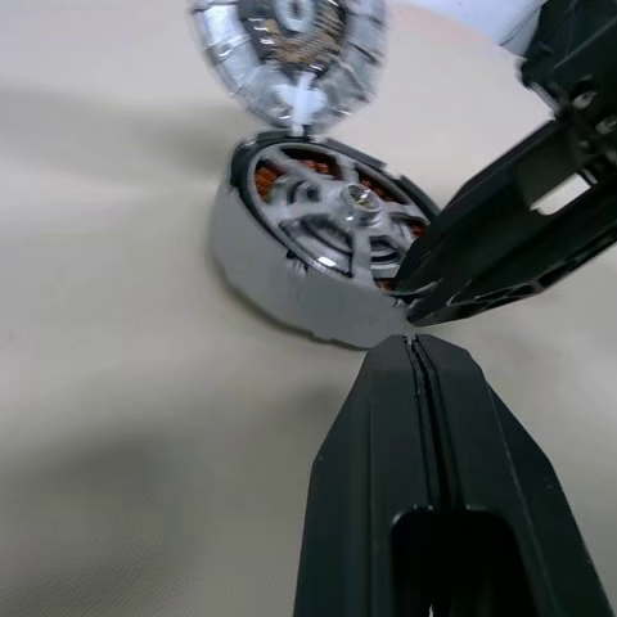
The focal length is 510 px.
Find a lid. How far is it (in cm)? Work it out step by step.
Position in the image: (298, 58)
Endpoints: (212, 67), (379, 67)
Apparent size = 379 - 212 = 167 px
Actual size ≈ 6.3 cm
Depth = focal length × actual size / apparent size = 510 × 6.3 / 167 = 19.2 cm
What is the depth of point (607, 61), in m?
0.121
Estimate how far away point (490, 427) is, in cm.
6.6
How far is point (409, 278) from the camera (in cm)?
15.9
